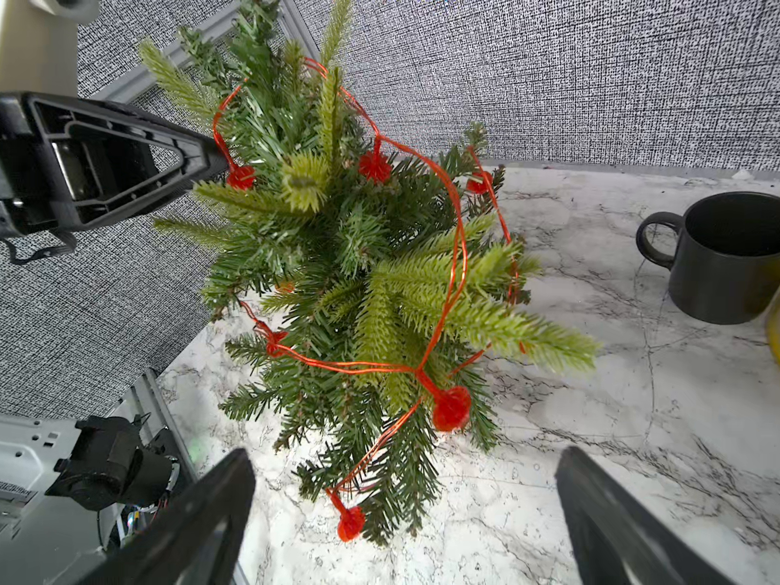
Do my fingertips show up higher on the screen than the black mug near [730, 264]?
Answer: No
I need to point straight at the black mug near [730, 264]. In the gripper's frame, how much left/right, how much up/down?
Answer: 28.0 centimetres right / 2.5 centimetres down
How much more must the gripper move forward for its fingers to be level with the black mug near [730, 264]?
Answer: Roughly 20.1 centimetres
